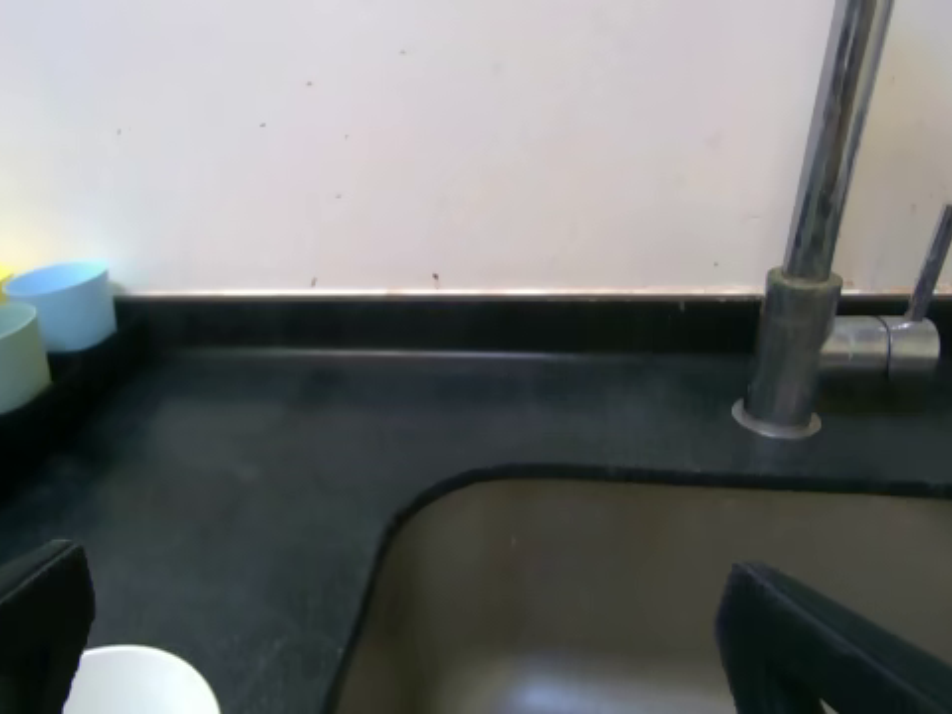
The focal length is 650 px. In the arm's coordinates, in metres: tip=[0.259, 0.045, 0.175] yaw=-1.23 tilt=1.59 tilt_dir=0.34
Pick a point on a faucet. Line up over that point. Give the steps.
Faucet: at (808, 344)
Going straight down, the gripper lands: below the picture
Offset right in the picture ≈ 0.207 m
Offset up in the picture ≈ 0.254 m
Picture right, in the arm's axes = (cos(yaw), sin(yaw)) = (cos(-1.23), sin(-1.23)) = (0.334, -0.942)
Picture up, in the arm's axes = (-sin(yaw), cos(yaw)) = (0.942, 0.334)
Move = offset right × picture right + offset up × picture up = 0.207 × (0.334, -0.942) + 0.254 × (0.942, 0.334) = (0.308, -0.110) m
New position = tip + move = (0.259, 0.045) + (0.308, -0.110) = (0.567, -0.065) m
Length of the move = √(0.308² + (-0.110)²) = 0.327 m
Lined up before moving (within 0.02 m)? 0.327 ≥ 0.02, so no
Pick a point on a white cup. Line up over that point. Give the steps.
White cup: at (133, 681)
Going straight down, the gripper lands: below the picture
Offset right in the picture ≈ -0.090 m
Offset up in the picture ≈ 0.048 m
Picture right, in the arm's axes = (cos(yaw), sin(yaw)) = (cos(-1.23), sin(-1.23)) = (0.334, -0.942)
Picture up, in the arm's axes = (-sin(yaw), cos(yaw)) = (0.942, 0.334)
Move = offset right × picture right + offset up × picture up = -0.090 × (0.334, -0.942) + 0.048 × (0.942, 0.334) = (0.015, 0.101) m
New position = tip + move = (0.259, 0.045) + (0.015, 0.101) = (0.274, 0.146) m
Length of the move = √(0.015² + 0.101²) = 0.102 m
Lined up before moving (within 0.02 m)? 0.102 ≥ 0.02, so no
